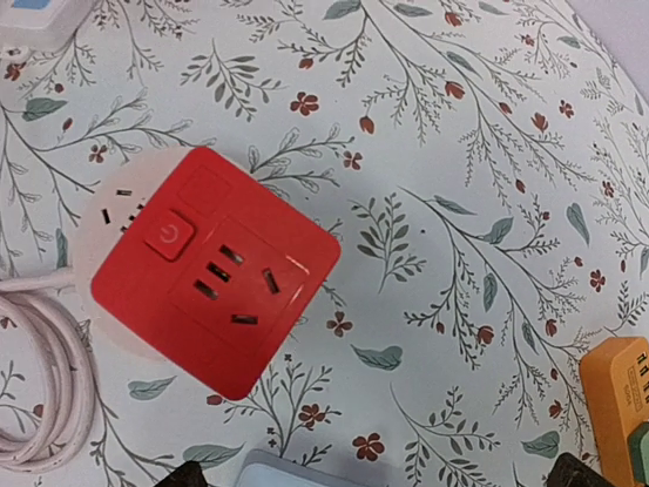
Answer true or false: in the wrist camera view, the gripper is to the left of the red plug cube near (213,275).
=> False
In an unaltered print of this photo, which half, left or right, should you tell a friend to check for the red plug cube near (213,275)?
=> Left
